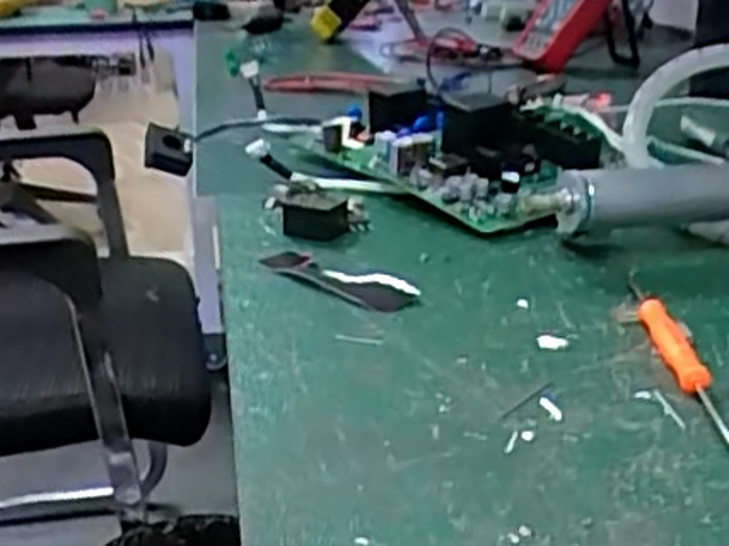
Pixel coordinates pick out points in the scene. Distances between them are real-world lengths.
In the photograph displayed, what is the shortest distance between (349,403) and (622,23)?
1.111 meters

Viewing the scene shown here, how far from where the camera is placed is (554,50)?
1230 millimetres

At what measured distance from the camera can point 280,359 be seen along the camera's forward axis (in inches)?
16.64

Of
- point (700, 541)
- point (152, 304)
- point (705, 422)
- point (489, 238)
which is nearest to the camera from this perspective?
point (700, 541)

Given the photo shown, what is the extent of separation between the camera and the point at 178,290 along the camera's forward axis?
4.502 ft

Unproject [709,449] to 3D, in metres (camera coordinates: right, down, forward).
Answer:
(0.122, 0.062, 0.354)

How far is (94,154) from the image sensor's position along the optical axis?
4.732 ft

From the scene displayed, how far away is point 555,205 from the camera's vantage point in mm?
536

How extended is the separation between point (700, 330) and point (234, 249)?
0.845ft

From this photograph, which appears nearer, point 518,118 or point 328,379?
point 328,379

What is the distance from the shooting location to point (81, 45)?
1.709 meters

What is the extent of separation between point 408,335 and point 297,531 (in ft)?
0.529

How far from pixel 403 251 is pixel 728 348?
0.191 meters

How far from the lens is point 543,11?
4.458 feet

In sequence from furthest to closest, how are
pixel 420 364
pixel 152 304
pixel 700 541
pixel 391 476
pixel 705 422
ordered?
pixel 152 304 → pixel 420 364 → pixel 705 422 → pixel 391 476 → pixel 700 541

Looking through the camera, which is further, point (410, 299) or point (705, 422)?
point (410, 299)

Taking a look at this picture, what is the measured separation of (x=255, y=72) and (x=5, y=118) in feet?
6.113

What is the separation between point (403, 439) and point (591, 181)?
8.68 inches

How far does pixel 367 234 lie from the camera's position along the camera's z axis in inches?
23.60

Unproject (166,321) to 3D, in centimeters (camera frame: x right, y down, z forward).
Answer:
(-26.7, 6.6, 135.5)

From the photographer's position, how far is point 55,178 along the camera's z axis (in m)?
2.330

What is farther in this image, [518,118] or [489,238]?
[518,118]

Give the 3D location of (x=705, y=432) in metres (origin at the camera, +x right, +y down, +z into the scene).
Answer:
(0.125, 0.059, 0.367)
